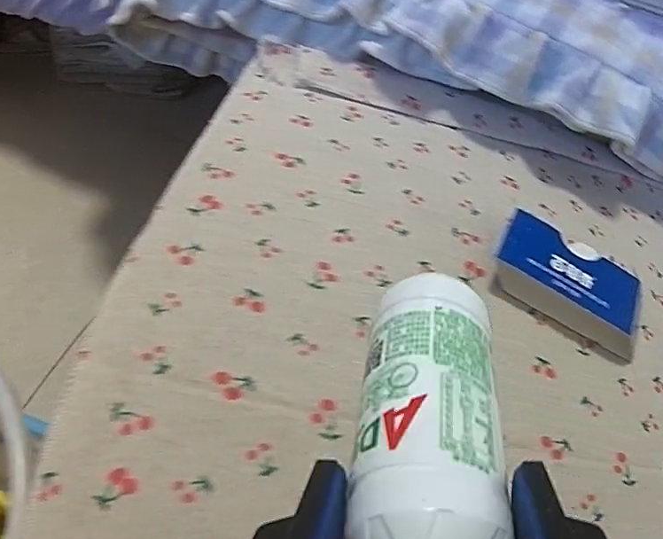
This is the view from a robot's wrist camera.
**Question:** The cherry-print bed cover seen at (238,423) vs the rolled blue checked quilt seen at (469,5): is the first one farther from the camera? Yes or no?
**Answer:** no

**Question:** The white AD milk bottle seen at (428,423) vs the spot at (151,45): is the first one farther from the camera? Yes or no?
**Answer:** no

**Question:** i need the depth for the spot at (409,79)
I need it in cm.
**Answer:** 41

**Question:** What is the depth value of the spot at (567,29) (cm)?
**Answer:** 35

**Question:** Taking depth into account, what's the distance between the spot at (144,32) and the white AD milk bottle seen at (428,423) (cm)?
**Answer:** 53

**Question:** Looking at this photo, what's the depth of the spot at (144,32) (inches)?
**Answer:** 20

